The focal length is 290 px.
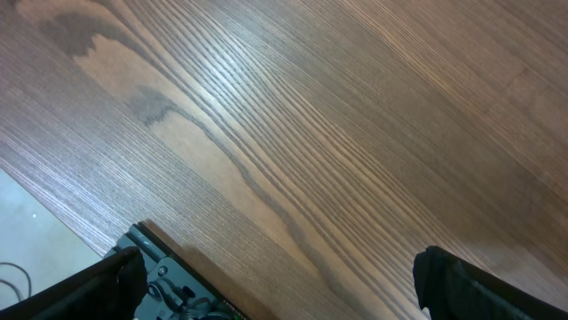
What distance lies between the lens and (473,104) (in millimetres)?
358

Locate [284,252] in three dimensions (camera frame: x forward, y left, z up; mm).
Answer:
(333, 1, -106)

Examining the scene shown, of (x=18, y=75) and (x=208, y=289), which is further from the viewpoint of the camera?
(x=18, y=75)

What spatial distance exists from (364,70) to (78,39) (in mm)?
349

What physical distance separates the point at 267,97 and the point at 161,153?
0.465 feet

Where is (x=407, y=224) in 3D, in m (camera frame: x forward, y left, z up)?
(0.342, -0.145, -0.076)

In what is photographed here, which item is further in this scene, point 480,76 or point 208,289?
point 480,76

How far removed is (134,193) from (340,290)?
26.3 centimetres

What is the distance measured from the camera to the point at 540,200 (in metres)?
0.35

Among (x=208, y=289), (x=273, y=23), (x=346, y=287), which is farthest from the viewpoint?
(x=273, y=23)

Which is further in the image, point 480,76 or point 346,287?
point 480,76

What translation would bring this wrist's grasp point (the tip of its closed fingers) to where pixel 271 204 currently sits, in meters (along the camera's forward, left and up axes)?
(0.242, 0.016, -0.018)

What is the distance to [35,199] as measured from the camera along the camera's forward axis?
0.33m

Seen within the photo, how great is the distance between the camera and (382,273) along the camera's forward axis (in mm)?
336

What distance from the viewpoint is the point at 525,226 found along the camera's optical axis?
34.7 cm

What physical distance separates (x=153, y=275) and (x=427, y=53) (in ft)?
1.35

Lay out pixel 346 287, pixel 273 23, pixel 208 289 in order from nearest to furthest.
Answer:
pixel 208 289 → pixel 346 287 → pixel 273 23

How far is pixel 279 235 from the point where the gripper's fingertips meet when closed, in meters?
0.24

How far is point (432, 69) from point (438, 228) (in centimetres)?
19.6

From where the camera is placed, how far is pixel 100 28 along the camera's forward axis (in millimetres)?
347

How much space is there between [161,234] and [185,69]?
0.20 metres

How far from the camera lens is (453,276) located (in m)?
0.08

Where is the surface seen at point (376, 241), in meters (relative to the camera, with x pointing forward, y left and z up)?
(0.338, -0.107, -0.095)

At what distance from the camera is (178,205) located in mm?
333

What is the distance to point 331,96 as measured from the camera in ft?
1.15

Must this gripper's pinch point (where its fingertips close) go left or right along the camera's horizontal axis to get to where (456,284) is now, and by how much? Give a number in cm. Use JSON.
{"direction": "right", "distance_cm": 4.7}

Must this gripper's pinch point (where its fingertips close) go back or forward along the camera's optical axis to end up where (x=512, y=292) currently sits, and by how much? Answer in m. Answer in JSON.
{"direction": "back", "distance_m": 0.032}
